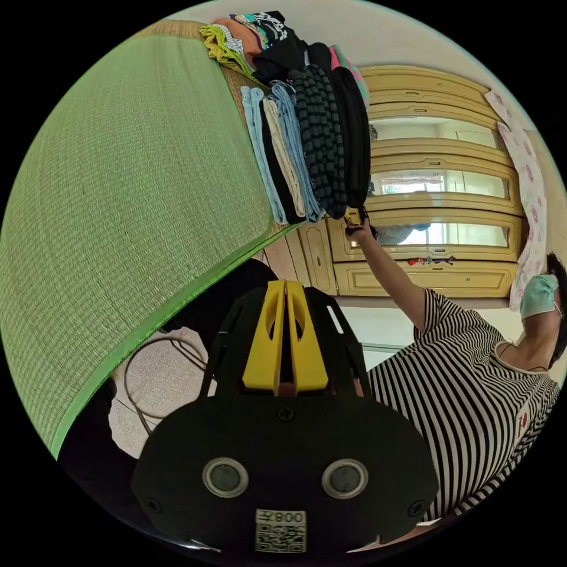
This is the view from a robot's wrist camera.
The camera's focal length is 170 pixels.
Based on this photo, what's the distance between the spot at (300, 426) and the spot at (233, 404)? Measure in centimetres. around 2.5 centimetres
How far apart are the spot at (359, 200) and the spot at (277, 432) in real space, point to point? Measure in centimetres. around 55.0 centimetres
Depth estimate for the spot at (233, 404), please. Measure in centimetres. around 4.9 centimetres
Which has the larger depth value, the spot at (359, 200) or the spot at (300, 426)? the spot at (359, 200)
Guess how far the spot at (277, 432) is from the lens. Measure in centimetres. around 4.2 centimetres
